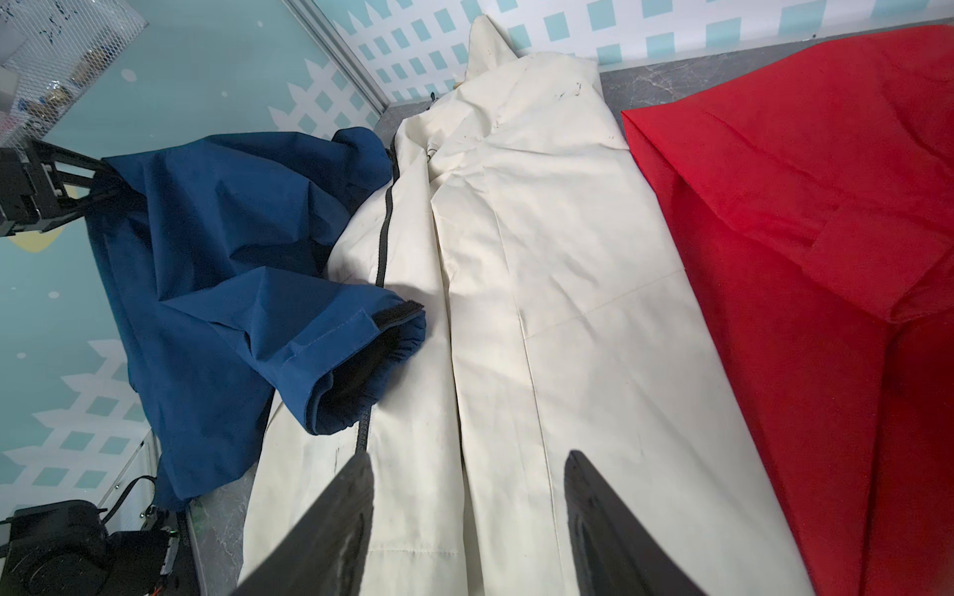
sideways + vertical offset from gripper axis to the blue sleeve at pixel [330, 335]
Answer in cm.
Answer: left: 9.1; down: 3.2
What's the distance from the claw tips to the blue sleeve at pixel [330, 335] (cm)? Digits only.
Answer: 15.0
